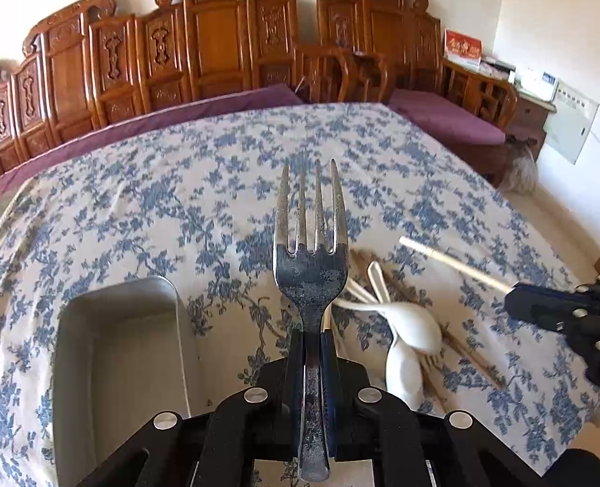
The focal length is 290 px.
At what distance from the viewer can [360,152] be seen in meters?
0.491

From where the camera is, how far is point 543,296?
0.382 ft

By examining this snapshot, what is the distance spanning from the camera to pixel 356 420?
0.068m

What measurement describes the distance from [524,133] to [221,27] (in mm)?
1572

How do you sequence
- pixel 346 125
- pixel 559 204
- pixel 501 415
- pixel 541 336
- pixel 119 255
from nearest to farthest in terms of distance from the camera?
pixel 501 415 < pixel 541 336 < pixel 119 255 < pixel 346 125 < pixel 559 204

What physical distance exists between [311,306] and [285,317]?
0.145 m

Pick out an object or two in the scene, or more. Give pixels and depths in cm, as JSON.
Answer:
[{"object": "tray", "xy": [75, 322], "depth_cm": 20.2}, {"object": "table", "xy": [122, 209], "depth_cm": 37.8}, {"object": "fork", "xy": [310, 275], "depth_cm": 12.5}]

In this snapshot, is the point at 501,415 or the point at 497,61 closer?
the point at 501,415

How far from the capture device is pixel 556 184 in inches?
47.42

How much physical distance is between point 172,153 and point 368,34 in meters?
1.194

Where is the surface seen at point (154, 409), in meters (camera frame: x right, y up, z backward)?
(-0.122, -0.133, -0.190)

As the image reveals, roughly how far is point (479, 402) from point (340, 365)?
198 mm

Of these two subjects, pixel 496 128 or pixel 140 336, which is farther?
pixel 496 128

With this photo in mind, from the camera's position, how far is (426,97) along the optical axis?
1189 millimetres

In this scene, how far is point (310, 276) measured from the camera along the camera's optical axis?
0.125 m

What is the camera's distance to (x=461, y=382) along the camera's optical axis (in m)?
0.208

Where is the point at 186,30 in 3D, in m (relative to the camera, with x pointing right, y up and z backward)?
(-0.486, 0.908, -0.927)

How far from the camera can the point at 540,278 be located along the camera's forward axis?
291mm
